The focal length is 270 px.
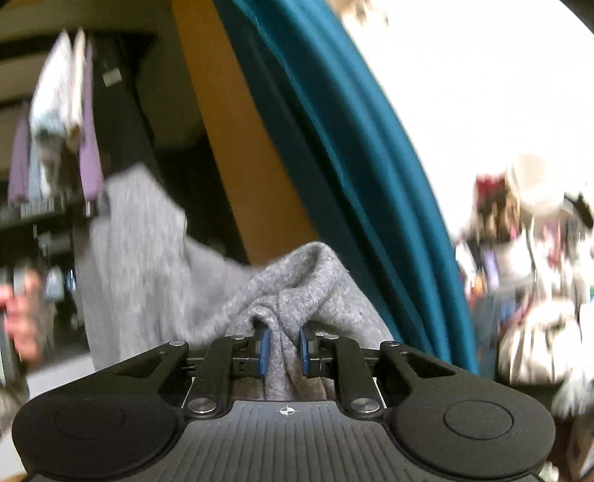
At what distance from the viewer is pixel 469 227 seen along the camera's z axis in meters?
0.651

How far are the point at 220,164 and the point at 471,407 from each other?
652 millimetres

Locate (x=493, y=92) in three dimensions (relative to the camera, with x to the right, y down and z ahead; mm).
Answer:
(659, -520, 563)

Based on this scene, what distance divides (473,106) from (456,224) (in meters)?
0.396

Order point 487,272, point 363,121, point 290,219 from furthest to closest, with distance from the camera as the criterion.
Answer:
point 487,272, point 290,219, point 363,121

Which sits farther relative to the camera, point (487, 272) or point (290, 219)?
point (487, 272)

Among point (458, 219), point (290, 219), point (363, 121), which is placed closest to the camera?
point (363, 121)

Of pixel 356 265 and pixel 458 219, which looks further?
pixel 458 219

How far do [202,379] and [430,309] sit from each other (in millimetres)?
353

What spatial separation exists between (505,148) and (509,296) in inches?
17.70

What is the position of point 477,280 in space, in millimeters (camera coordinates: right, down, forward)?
(527, 59, 620)

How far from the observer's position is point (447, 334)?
36.0 centimetres

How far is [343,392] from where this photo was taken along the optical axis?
6.3 cm

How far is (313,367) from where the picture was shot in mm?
92

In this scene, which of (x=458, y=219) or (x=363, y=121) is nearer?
(x=363, y=121)

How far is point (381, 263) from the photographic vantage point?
0.338 metres

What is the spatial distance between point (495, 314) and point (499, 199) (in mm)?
322

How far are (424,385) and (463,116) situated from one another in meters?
0.946

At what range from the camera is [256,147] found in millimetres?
509

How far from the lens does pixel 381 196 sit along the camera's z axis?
32.4cm

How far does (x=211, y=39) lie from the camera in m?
0.520

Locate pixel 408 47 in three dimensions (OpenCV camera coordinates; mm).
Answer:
(405, -685, 636)

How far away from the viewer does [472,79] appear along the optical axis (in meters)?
0.597
